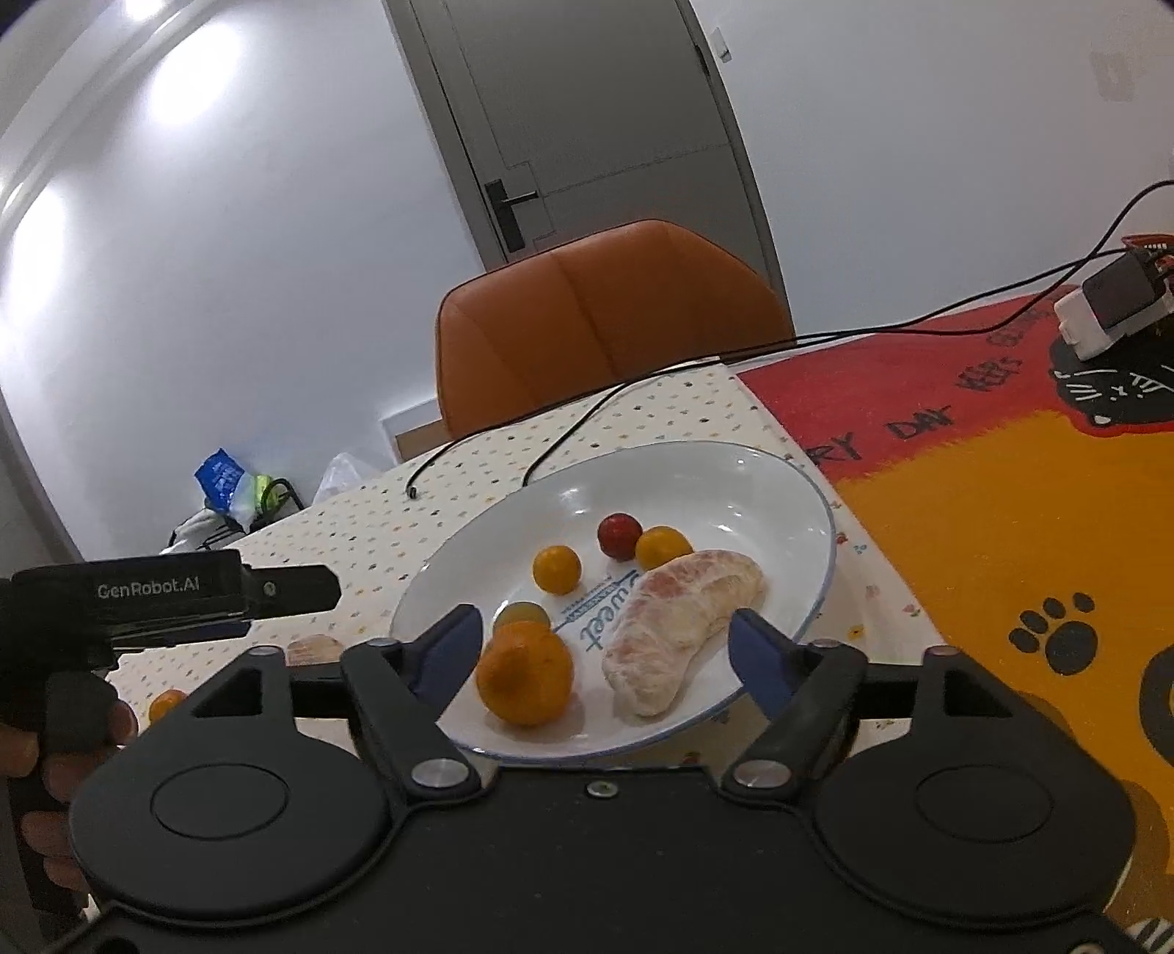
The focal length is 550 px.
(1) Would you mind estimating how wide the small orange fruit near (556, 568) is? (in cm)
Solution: Looks like 2.4 cm.
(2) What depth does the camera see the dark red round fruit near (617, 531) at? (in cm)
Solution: Approximately 26.9 cm.
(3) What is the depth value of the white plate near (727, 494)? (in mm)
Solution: Roughly 266 mm.
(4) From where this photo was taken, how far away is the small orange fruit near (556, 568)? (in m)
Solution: About 0.258 m.
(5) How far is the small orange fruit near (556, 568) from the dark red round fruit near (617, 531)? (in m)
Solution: Around 0.035 m, point to point.
